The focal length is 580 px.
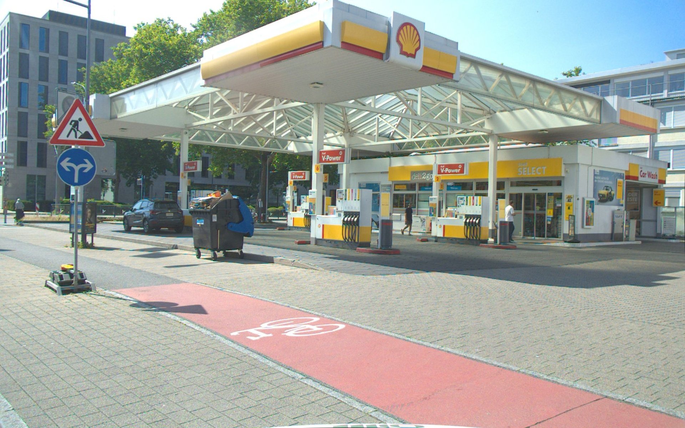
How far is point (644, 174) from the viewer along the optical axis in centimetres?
3057

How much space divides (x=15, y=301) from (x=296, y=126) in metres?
25.9

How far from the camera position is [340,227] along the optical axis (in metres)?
19.8

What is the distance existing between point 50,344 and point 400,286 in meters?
5.57

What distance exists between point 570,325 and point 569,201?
20.8 metres

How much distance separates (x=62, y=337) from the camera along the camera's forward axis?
651cm

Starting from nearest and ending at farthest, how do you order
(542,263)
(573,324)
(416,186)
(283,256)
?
(573,324), (283,256), (542,263), (416,186)

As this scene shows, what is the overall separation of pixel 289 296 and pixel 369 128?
92.6 feet

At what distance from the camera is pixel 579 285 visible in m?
11.0

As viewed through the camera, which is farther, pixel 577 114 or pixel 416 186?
pixel 416 186

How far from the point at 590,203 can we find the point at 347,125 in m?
14.9

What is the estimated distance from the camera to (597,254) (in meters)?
20.5

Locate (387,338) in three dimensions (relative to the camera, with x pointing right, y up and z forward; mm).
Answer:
(454, -1388, 6560)

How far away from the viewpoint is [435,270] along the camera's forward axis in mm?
13327

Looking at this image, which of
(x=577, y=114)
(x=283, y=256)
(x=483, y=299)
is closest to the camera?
(x=483, y=299)

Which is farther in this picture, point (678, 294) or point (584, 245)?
point (584, 245)

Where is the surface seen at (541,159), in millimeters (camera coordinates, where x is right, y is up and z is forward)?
(9081, 2291, 27068)

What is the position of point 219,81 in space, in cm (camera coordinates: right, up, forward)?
(-393, 374, 1758)

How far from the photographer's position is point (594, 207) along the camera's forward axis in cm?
2710

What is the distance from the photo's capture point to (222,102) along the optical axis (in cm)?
2927

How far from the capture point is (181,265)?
13.1 m

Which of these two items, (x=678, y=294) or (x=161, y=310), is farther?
(x=678, y=294)

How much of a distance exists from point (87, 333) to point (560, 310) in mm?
6017
